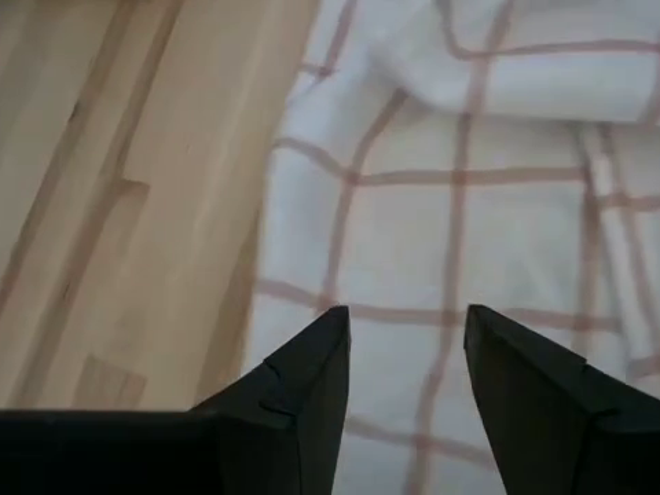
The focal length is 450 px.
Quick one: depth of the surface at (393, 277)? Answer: around 20.3 centimeters
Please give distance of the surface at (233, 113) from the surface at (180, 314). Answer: around 11.6 centimeters
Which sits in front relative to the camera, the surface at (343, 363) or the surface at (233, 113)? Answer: the surface at (343, 363)
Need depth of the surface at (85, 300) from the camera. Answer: around 25.7 centimeters
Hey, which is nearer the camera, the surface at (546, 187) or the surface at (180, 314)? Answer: the surface at (546, 187)
